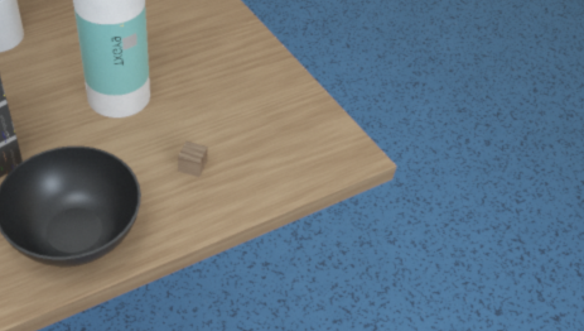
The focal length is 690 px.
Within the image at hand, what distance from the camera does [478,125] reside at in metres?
2.33

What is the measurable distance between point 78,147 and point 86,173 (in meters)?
0.04

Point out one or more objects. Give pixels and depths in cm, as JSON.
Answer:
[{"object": "block", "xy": [192, 158], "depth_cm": 84.9}, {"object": "bottle", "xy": [109, 3], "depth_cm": 78.8}]

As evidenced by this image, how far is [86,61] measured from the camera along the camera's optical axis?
34.07 inches

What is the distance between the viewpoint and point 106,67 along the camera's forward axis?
2.814 ft

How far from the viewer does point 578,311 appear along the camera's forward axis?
188.8cm

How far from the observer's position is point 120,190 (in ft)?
2.63

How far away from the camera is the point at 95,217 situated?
0.80 metres

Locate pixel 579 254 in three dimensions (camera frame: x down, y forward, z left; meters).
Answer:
(0.246, 2.016, -0.784)

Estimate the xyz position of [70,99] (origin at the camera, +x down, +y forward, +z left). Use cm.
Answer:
(-9.3, 93.7, 31.0)

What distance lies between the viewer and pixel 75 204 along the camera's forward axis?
2.657 feet

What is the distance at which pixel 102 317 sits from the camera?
5.563 feet
